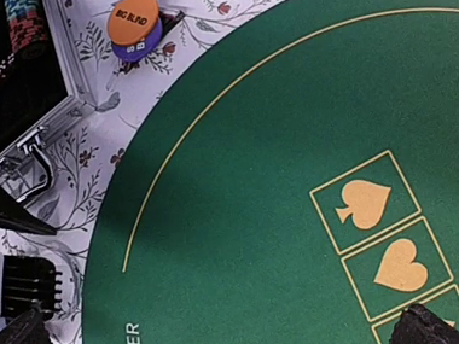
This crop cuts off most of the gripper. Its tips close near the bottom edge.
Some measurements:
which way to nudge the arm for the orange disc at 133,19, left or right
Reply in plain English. The lateral correction needed for the orange disc at 133,19 is to the left.
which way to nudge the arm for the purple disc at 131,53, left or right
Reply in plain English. The lateral correction needed for the purple disc at 131,53 is to the left.
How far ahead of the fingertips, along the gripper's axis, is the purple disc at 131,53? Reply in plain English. The along-axis distance from the fingertips to the purple disc at 131,53 works out to 24.6 cm.
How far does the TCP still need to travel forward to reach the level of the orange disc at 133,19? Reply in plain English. Measured along the approach axis, the fingertips are short of the orange disc at 133,19 by 26.1 cm.
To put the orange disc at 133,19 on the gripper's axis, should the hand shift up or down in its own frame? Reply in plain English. To aim directly at the orange disc at 133,19, the end effector must shift, in its own frame, up.
